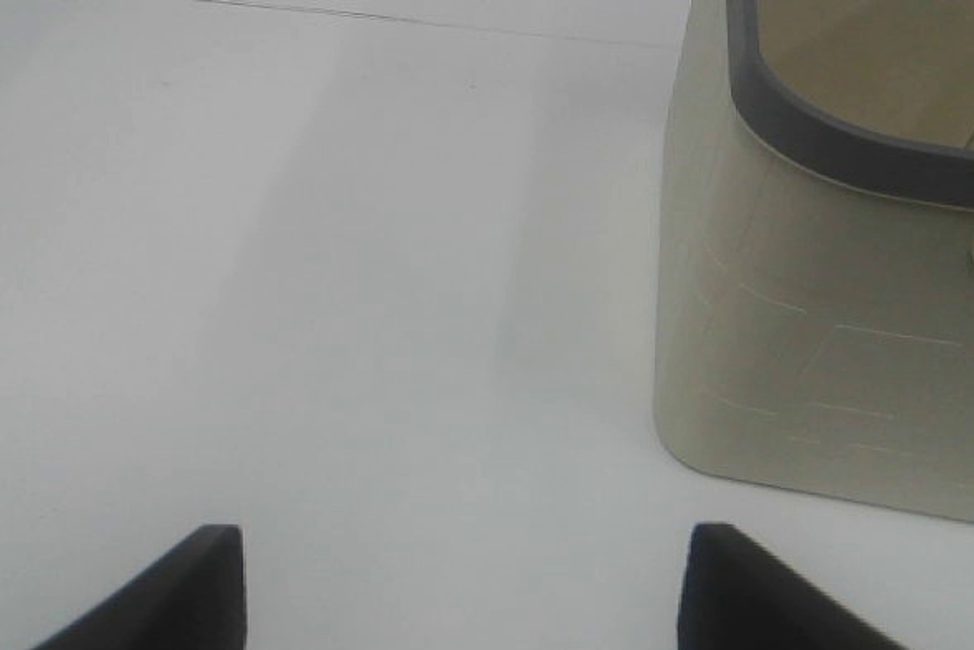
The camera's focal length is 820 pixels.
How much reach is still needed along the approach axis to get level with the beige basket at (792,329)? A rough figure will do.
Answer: 21 centimetres.
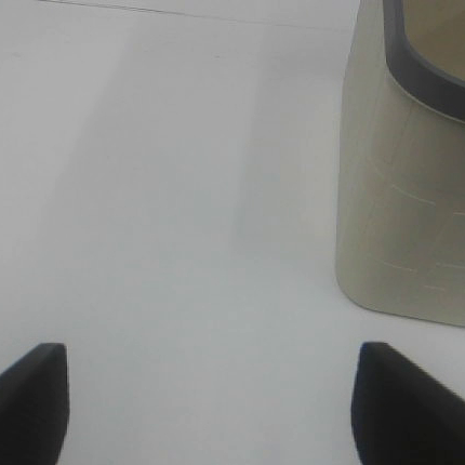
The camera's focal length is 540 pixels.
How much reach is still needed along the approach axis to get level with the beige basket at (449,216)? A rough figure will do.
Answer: 21 centimetres.
